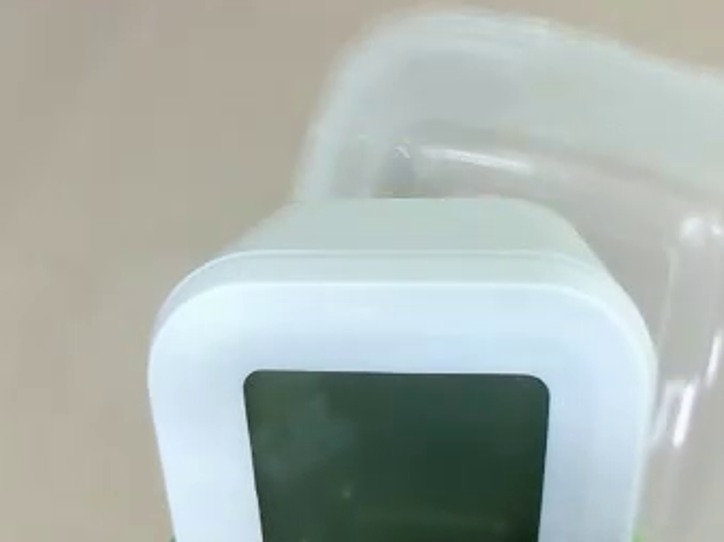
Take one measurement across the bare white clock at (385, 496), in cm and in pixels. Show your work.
True span ≈ 6.1 cm
Edges: (167, 496), (637, 496)
Span in pixels = 637 - 167 = 470 px
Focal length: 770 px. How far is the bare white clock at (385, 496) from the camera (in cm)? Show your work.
Depth = focal length × true span / span in pixels = 770 × 6.1 / 470 = 10.0 cm
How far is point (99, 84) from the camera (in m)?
0.34
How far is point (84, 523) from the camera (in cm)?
34.3
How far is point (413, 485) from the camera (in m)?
0.09
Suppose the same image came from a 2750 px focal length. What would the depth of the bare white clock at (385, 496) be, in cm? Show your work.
Depth = focal length × true span / span in pixels = 2750 × 6.1 / 470 = 35.7 cm
